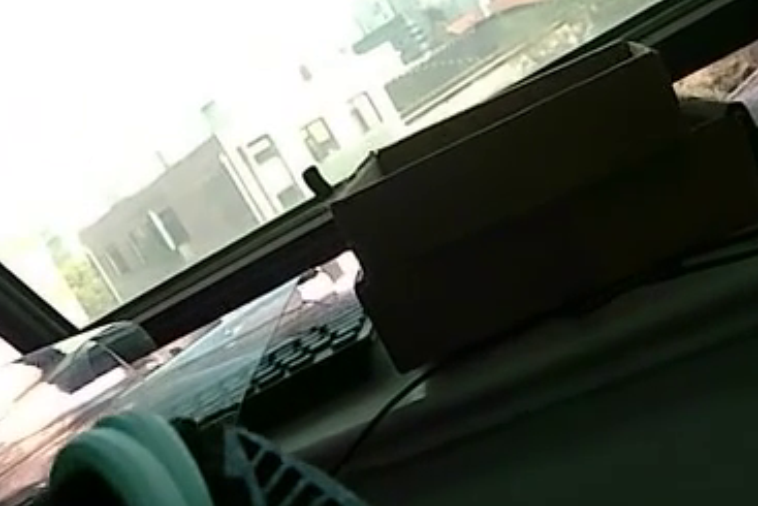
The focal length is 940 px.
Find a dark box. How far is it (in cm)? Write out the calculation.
Position in the image: (538, 199)
Opposite edges: (514, 113), (594, 294)
Size in the image = √((594 - 514)² + (294 - 113)²) = 198 px
Actual size ≈ 8.7 cm
Distance from the camera = focal length · actual size / size in the image = 940 · 8.7 / 198 = 41.3 cm
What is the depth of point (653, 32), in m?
0.669
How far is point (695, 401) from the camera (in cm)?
38.9
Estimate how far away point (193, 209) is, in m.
0.900
